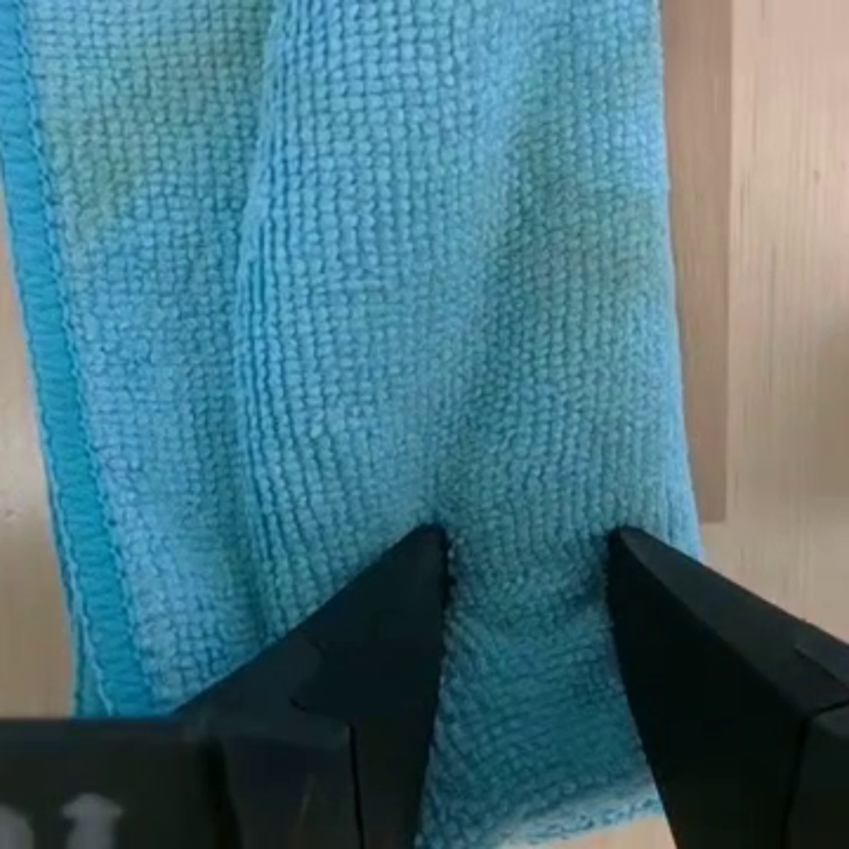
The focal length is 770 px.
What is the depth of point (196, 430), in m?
0.100
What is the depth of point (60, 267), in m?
0.095
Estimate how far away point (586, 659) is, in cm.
10.2
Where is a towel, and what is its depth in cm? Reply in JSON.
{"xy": [336, 187], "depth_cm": 9.8}
